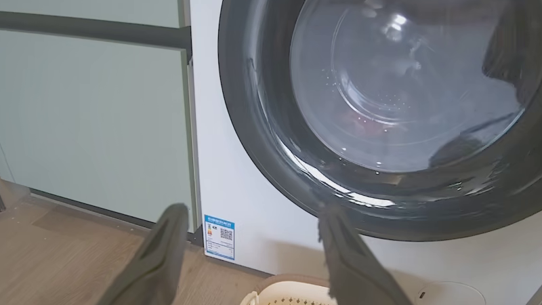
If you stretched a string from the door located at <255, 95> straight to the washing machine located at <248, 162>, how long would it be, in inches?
It's about 5.1 inches.
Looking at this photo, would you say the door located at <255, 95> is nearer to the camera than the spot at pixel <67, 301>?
Yes.
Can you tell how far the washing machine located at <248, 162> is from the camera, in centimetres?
The washing machine located at <248, 162> sits about 56.6 centimetres away.
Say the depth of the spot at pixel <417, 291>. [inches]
Depth: 23.2 inches.
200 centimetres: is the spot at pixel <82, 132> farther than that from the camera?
No.
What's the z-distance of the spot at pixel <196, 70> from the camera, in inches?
Depth: 20.3 inches.
